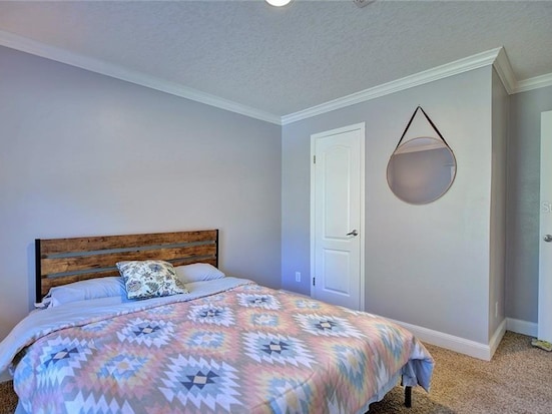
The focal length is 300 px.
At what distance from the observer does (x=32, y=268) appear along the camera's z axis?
2270 mm

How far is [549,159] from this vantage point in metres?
2.72

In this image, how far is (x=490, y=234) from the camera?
246 cm

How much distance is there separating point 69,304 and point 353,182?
9.04 ft

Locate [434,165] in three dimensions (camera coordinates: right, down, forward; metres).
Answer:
(1.44, -0.37, 2.73)

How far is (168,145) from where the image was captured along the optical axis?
301cm

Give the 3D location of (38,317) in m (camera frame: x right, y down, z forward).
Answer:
(-1.42, 0.66, 1.83)

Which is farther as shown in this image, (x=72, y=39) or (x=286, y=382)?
(x=72, y=39)

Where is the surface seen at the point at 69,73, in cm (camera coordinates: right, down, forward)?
(-164, -106, 244)

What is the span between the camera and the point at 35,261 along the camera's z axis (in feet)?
7.41

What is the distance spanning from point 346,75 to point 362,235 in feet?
5.28

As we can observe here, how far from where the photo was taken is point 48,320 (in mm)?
1763

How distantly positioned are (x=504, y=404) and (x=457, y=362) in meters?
0.53

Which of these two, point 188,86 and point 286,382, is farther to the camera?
point 188,86

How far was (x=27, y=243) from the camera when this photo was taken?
2.25m

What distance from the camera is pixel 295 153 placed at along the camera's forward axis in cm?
398

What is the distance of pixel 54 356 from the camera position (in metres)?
1.39

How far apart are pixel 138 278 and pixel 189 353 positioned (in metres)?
1.08

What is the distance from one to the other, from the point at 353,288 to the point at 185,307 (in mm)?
1953

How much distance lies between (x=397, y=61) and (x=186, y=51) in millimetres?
1703

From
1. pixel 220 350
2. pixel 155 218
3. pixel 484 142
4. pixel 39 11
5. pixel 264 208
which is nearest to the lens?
pixel 220 350

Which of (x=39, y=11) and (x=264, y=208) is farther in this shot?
(x=264, y=208)

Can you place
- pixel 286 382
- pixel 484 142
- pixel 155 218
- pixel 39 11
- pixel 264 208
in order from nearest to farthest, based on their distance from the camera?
pixel 286 382, pixel 39 11, pixel 484 142, pixel 155 218, pixel 264 208
